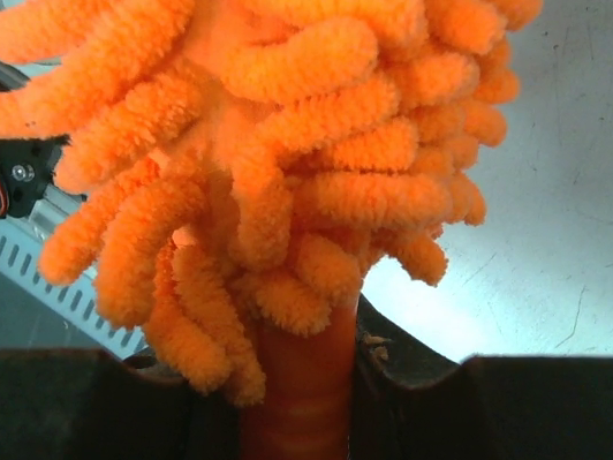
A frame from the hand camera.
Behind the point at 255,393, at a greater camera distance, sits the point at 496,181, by 6.6 in.
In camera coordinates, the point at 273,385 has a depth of 3.3 in.
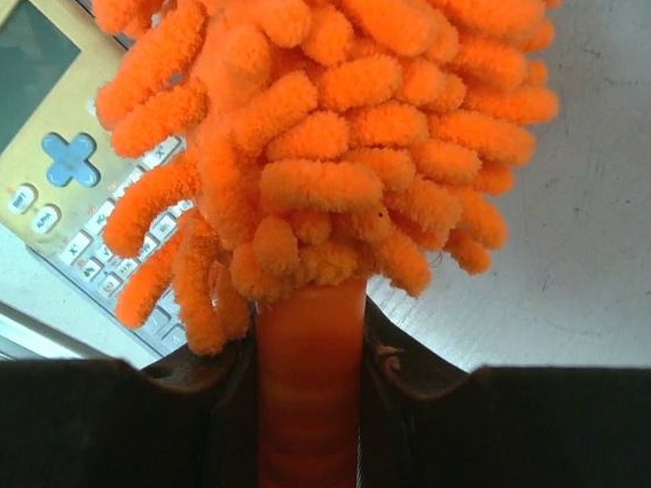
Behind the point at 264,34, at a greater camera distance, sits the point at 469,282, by 4.3 in.
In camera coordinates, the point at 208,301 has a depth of 3.4 in.
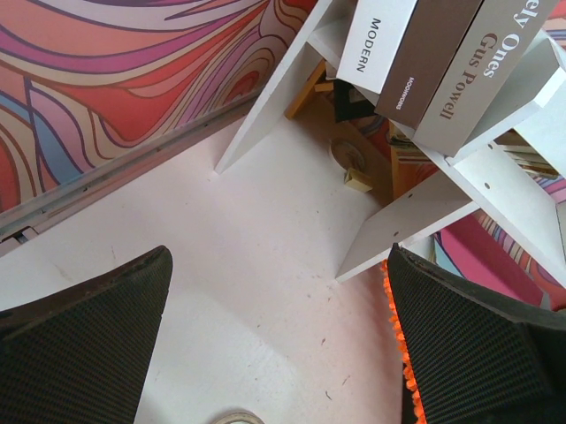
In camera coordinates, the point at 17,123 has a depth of 12.7 in.
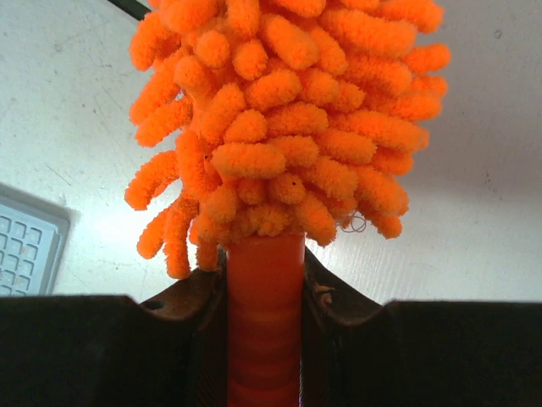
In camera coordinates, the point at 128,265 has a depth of 9.9 in.
